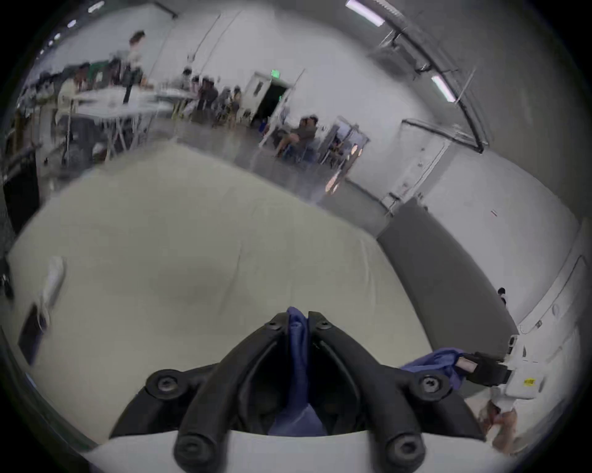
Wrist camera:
Input: Is the spot at (199, 115) more distant from the camera than 5 m? Reply YES or NO.
Output: NO
Input: the depth at the spot at (382, 165) (metres)? Digits only.
Output: 6.73
Input: Of the spot at (168, 298) and the spot at (245, 125), which is a longer way from the camera?
Output: spot at (245, 125)
Input: Checking: how far is the spot at (338, 322) from my camera right now (metres)? Digits only.
Output: 0.60
